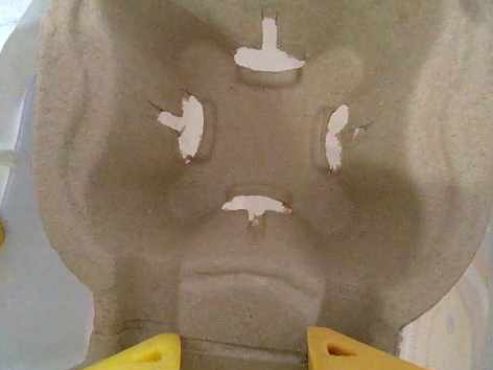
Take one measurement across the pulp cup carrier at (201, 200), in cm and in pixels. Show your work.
Physical size ≈ 10.2 cm
Edge pixels: (39, 200), (491, 200)
Size in the image = 491 − 39 = 452 px
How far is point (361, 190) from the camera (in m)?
0.118
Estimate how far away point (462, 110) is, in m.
0.091
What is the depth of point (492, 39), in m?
0.090
